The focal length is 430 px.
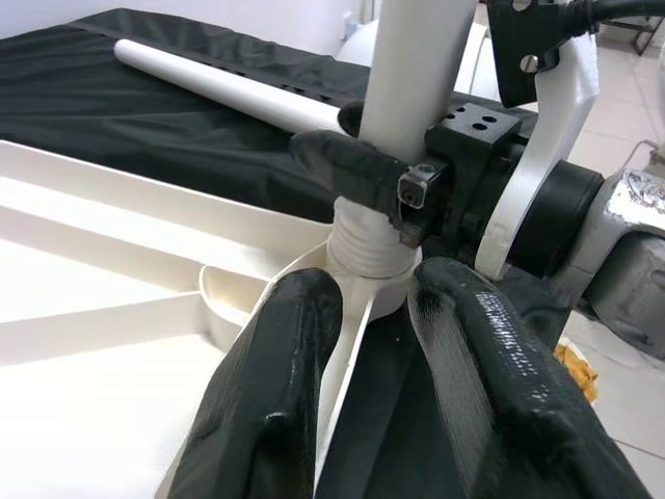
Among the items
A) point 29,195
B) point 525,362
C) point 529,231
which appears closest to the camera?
point 525,362

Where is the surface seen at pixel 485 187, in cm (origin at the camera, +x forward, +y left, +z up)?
(15.8, -5.4, 2.3)

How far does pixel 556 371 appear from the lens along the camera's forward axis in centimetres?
6.1

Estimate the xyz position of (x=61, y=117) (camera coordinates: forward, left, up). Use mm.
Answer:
(327, 212, 101)

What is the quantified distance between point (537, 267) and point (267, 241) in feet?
0.460

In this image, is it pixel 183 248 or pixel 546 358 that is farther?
pixel 183 248

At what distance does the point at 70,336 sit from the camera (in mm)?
185

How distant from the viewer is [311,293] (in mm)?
84

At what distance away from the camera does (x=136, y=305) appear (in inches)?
7.40

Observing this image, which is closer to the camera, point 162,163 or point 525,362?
point 525,362

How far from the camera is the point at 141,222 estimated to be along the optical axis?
0.242 metres

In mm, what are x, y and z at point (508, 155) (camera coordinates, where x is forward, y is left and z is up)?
(157, -62, 34)

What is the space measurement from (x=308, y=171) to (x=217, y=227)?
0.078m

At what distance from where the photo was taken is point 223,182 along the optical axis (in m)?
0.290

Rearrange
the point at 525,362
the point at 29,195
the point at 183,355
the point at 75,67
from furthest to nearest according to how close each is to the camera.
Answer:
the point at 75,67
the point at 29,195
the point at 183,355
the point at 525,362

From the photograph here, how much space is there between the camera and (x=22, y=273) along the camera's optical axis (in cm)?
21.8

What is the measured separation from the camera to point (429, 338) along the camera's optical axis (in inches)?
3.54

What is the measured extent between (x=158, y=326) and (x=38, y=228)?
0.309ft

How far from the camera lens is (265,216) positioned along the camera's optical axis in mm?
233

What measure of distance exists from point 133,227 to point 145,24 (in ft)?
1.239

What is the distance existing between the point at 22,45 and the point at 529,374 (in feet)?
1.768

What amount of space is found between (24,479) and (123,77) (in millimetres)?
349

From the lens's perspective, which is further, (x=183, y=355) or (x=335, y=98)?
(x=335, y=98)
